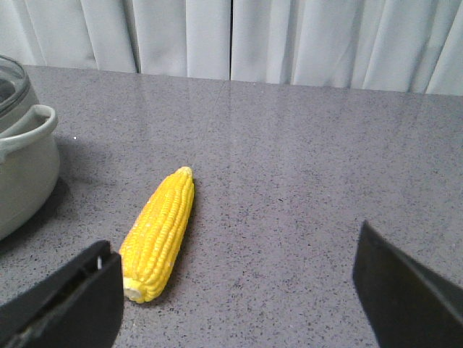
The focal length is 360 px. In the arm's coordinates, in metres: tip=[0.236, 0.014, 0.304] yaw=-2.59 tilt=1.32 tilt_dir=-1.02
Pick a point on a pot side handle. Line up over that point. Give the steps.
Pot side handle: pixel (24, 141)
Where the gripper would land: below the picture
Offset right in the picture ≈ -0.187 m
Offset up in the picture ≈ 0.200 m
Picture right, in the arm's axes = (cos(yaw), sin(yaw)) = (cos(-2.59), sin(-2.59)) = (-0.852, -0.524)
Picture up, in the arm's axes = (-sin(yaw), cos(yaw)) = (0.524, -0.852)
Move = offset right * picture right + offset up * picture up = -0.187 * (-0.852, -0.524) + 0.200 * (0.524, -0.852) = (0.264, -0.072) m
New position = tip + move = (0.236, 0.014) + (0.264, -0.072) = (0.500, -0.058) m
Length of the move = sqrt(0.264^2 + (-0.072)^2) = 0.274 m
Already lined up (within 0.02 m)? 0.274 >= 0.02, so no
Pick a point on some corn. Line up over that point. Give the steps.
Corn: pixel (150, 248)
Where the gripper would land: below the picture
Offset right in the picture ≈ -0.076 m
Offset up in the picture ≈ 0.140 m
Picture right, in the arm's axes = (cos(yaw), sin(yaw)) = (cos(-2.59), sin(-2.59)) = (-0.852, -0.524)
Picture up, in the arm's axes = (-sin(yaw), cos(yaw)) = (0.524, -0.852)
Move = offset right * picture right + offset up * picture up = -0.076 * (-0.852, -0.524) + 0.140 * (0.524, -0.852) = (0.138, -0.079) m
New position = tip + move = (0.236, 0.014) + (0.138, -0.079) = (0.374, -0.065) m
Length of the move = sqrt(0.138^2 + (-0.079)^2) = 0.159 m
Already lined up (within 0.02 m)? 0.159 >= 0.02, so no
